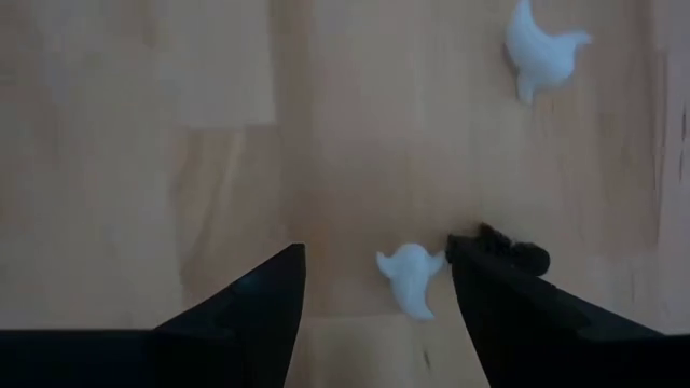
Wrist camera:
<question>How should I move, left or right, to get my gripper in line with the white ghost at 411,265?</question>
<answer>Right</answer>
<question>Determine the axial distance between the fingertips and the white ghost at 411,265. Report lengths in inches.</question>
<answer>0.9 in</answer>
